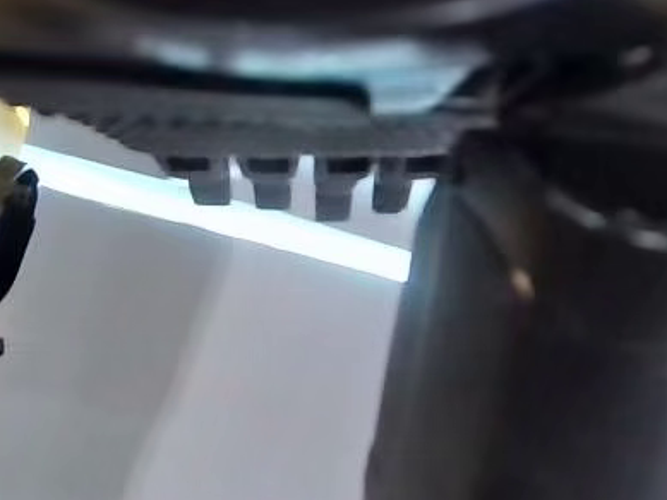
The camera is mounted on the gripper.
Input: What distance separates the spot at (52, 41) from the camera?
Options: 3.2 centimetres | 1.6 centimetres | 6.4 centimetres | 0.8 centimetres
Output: 6.4 centimetres
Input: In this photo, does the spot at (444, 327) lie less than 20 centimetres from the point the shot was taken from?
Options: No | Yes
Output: Yes
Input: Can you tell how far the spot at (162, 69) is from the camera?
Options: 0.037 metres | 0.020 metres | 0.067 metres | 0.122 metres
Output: 0.067 metres
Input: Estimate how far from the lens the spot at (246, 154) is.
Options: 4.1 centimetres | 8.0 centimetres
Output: 8.0 centimetres
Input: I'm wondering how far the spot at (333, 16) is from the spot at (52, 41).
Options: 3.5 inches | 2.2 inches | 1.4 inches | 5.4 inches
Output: 1.4 inches
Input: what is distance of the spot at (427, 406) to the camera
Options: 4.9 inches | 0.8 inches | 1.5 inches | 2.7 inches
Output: 2.7 inches
